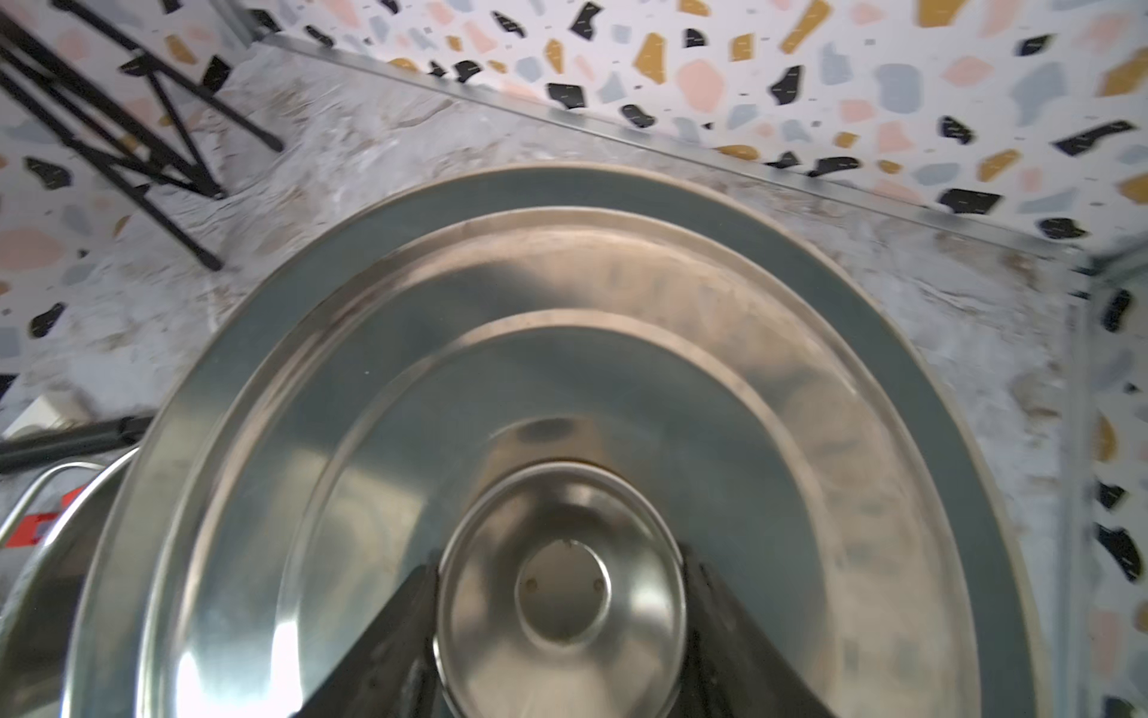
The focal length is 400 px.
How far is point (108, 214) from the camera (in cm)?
55.4
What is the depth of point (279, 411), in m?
0.127
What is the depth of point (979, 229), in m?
0.455
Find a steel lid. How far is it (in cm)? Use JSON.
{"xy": [484, 318], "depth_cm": 12.9}
